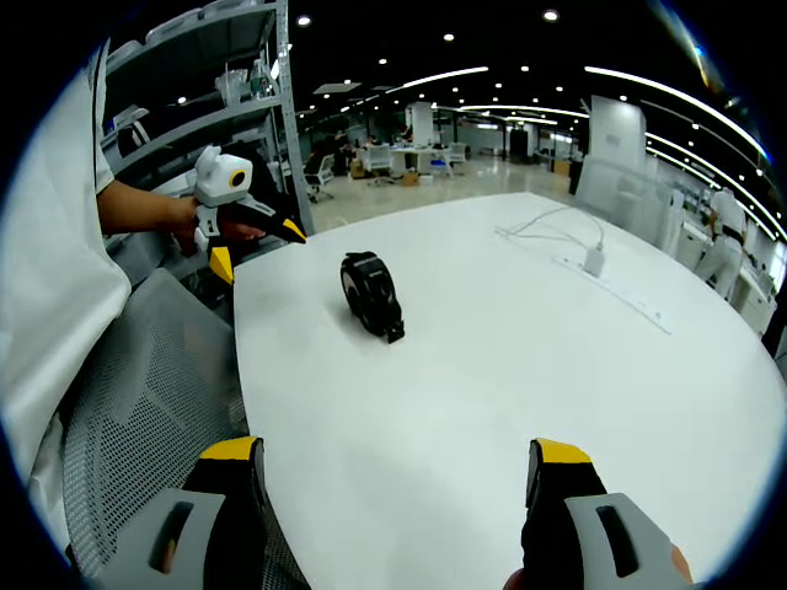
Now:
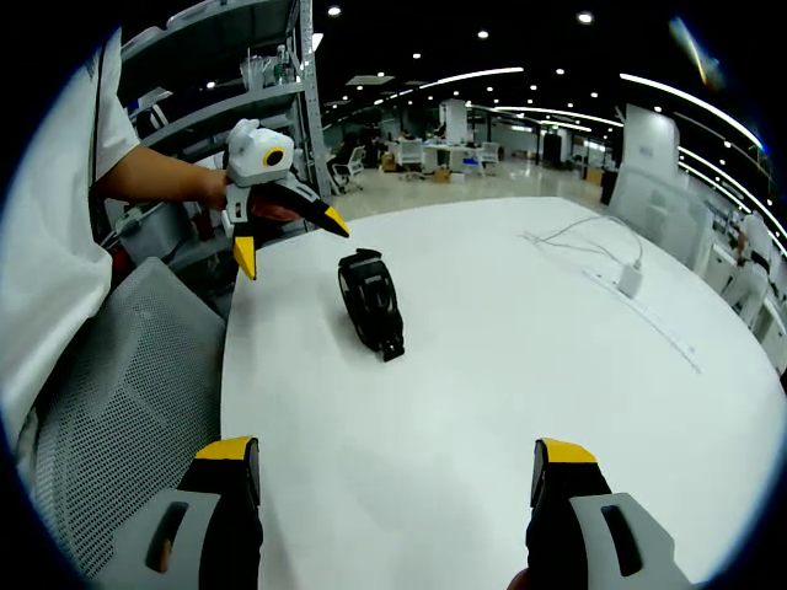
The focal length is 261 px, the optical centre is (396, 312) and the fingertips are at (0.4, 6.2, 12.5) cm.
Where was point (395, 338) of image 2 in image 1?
[396, 323]
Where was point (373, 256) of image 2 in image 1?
[370, 256]
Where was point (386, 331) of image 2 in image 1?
[388, 318]
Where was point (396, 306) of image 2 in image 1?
[394, 296]
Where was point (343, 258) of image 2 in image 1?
[346, 259]
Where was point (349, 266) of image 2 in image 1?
[353, 264]
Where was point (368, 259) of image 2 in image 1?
[367, 259]
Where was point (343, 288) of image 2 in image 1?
[347, 284]
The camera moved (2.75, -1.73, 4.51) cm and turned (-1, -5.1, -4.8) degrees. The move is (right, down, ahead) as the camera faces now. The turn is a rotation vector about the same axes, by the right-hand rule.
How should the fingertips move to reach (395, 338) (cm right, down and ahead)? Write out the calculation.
Match in image 1: (396, 323)
Lens distortion: small
With the camera's turn undone = (396, 323) rotated by (1, 5.1, 4.8) degrees = (419, 319)
Parallax in x = 419 - 395 = 24 px
Pixels from centre = 419 - 396 = 23 px
Depth = (focal length * move right - pixels from centre * move ahead) / parallax = (261 * 2.75 - 23 * 4.51) / 24 = (717.75 - 103.73) / 24 = 614.02 / 24 = 25.6 cm
Right of the camera = (x - centre x) * depth / focal length = (395 - 396) * 25.6 / 261 = -0.1 cm
Down from the camera = (y - centre y) * depth / focal length = (338 - 312) * 25.6 / 261 = 2.6 cm
From the fingertips = (right, down, depth) - fingertips = (-0.1, 2.6, 25.6) - (0.4, 6.2, 12.5) = (-0.5, -3.6, 13.1) cm
Would the fingertips close on that exact spot? no
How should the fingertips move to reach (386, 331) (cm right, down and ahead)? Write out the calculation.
Match in image 1: (388, 318)
Lens distortion: small
With the camera's turn undone = (388, 318) rotated by (1, 5.1, 4.8) degrees = (411, 314)
Parallax in x = 411 - 386 = 25 px
Pixels from centre = 411 - 396 = 15 px
Depth = (focal length * move right - pixels from centre * move ahead) / parallax = (261 * 2.75 - 15 * 4.51) / 25 = (717.75 - 67.65) / 25 = 650.1 / 25 = 26.0 cm
Right of the camera = (x - centre x) * depth / focal length = (386 - 396) * 26.0 / 261 = -1.0 cm
Down from the camera = (y - centre y) * depth / focal length = (331 - 312) * 26.0 / 261 = 1.9 cm
From the fingertips = (right, down, depth) - fingertips = (-1.0, 1.9, 26.0) - (0.4, 6.2, 12.5) = (-1.4, -4.3, 13.5) cm
Would the fingertips close on that exact spot? no
